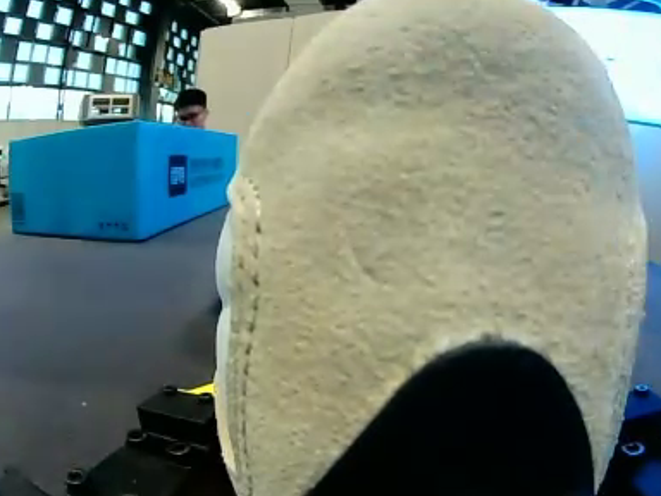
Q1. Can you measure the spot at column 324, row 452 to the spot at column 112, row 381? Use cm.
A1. 15.6cm

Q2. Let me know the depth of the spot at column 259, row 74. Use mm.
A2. 2364mm

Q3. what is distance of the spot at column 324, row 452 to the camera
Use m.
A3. 0.041m

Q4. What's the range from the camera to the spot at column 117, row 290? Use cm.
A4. 25.7cm

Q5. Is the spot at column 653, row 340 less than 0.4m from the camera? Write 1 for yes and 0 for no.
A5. 1

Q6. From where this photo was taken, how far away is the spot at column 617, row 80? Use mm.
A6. 1262mm

